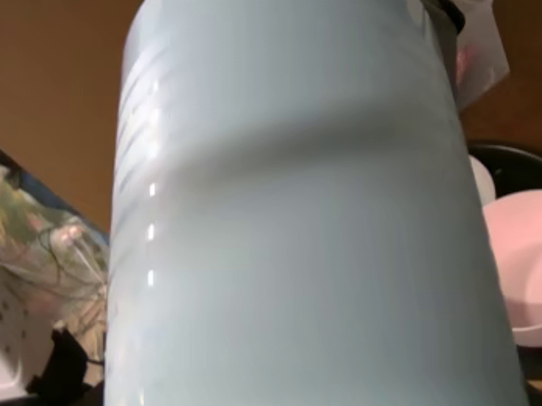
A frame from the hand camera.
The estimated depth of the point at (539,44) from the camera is 22.4 inches.
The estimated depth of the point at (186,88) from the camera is 3.2 inches.
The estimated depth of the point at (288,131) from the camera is 2.9 inches.
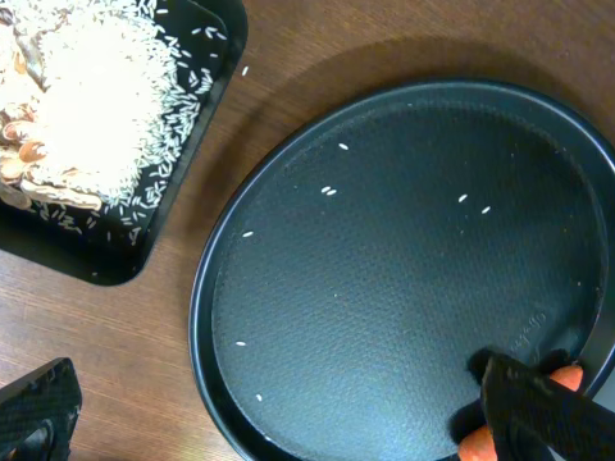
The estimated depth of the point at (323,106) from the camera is 11.1 inches.
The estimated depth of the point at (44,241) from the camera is 10.1 inches.
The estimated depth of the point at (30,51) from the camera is 9.1 inches.
